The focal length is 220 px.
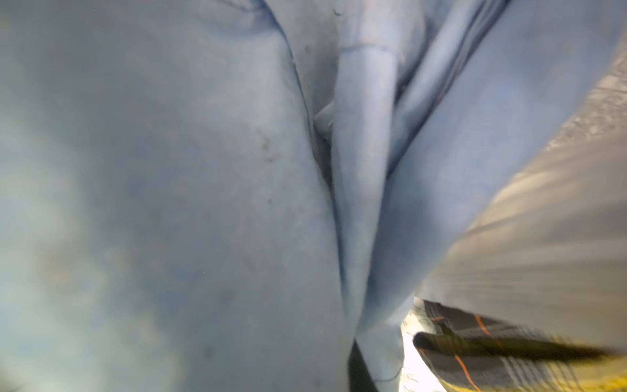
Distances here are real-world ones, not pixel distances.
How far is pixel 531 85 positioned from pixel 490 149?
0.02m

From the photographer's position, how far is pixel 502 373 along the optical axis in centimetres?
12.0

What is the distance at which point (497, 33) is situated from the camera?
6.6 cm

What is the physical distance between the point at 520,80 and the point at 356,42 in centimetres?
4.9

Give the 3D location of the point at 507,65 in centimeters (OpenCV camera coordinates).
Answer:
(5.6, -3.6, 6.4)

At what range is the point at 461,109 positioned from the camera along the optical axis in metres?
0.07

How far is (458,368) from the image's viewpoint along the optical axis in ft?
0.44

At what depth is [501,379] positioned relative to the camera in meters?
0.12

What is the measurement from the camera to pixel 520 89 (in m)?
0.06

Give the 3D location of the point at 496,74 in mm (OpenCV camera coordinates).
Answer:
(54, -34, 65)

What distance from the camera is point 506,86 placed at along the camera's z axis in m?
0.06

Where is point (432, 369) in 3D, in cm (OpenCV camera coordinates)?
(7.8, 10.7, 14.5)

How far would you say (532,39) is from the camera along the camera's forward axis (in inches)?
2.40

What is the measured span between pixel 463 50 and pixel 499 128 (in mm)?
27

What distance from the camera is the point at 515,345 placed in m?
0.12

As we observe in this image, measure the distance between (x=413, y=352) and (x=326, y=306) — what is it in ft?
0.51

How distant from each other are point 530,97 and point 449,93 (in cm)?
2.0
